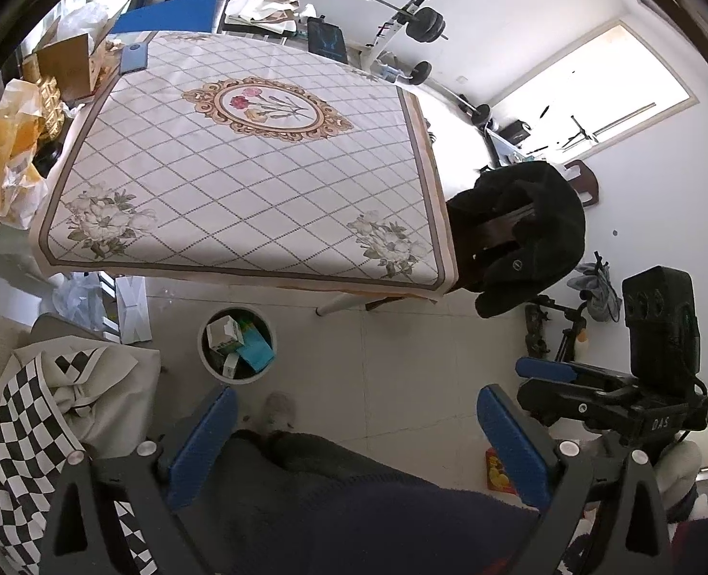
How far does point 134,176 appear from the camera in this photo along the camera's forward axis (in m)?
0.347

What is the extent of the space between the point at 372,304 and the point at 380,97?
2.988 ft

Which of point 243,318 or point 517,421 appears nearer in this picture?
point 517,421

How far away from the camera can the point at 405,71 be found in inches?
91.14

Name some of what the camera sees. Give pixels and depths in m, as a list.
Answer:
- white waste bin [237,345]: 0.810 m
- worktop [238,178]: 0.438 m

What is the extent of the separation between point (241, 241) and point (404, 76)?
2.750m

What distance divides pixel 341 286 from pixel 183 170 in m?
0.345

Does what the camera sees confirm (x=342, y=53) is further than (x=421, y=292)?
Yes

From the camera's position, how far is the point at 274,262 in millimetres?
435

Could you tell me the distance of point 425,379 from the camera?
145.1 cm

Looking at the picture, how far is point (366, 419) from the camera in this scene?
4.066ft

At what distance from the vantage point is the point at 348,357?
4.205ft

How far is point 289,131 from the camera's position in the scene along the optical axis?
0.514 meters

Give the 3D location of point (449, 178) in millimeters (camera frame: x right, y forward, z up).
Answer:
(734, 2045, 851)

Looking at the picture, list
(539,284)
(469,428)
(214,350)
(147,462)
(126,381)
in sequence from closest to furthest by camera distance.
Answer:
(147,462), (126,381), (214,350), (539,284), (469,428)

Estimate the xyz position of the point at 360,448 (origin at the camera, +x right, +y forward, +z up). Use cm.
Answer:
(3.1, 118.6, -73.4)

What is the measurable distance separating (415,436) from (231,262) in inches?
52.18

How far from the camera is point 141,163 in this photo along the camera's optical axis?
356 millimetres
